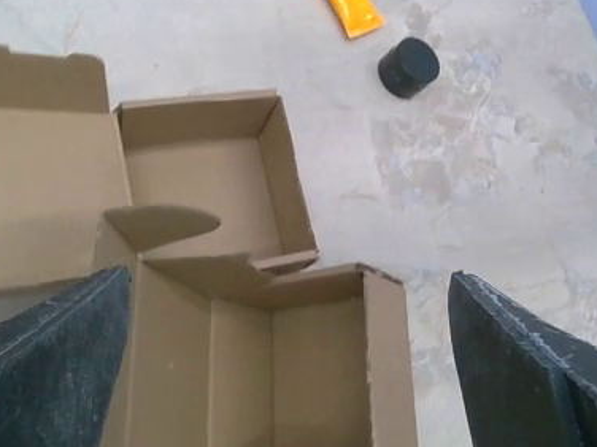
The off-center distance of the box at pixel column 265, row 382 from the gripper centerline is 1.1 in left.
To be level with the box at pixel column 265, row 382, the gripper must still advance 3.5 in.
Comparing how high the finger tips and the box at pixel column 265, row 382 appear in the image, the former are higher.
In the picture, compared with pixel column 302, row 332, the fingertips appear higher.
